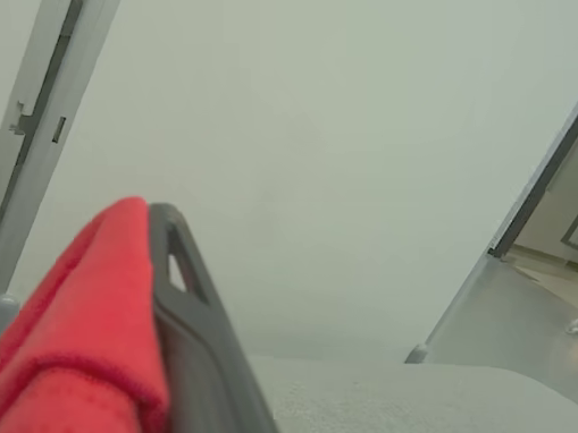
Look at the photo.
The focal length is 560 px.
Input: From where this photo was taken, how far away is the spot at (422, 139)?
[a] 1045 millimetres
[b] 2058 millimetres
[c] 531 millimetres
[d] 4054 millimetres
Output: a
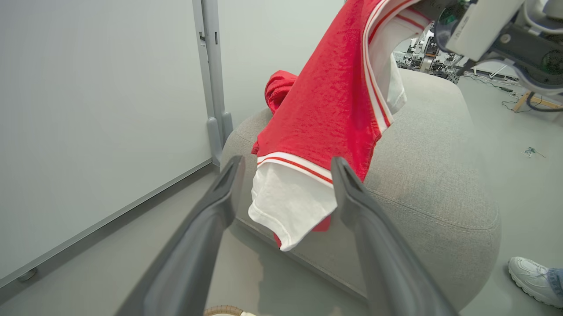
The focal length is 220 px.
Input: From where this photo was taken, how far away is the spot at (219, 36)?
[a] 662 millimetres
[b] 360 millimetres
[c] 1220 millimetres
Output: a
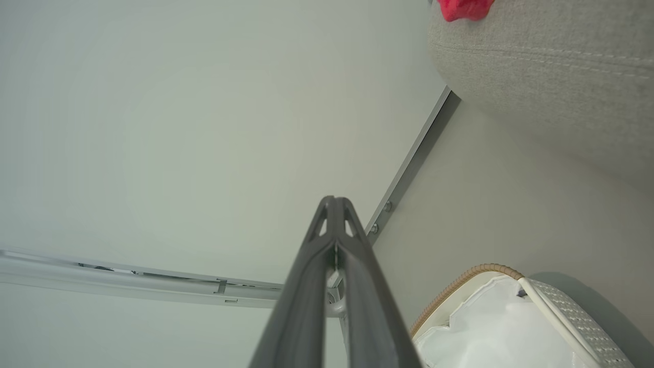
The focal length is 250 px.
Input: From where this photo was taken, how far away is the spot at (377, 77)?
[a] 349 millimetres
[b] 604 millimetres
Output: b
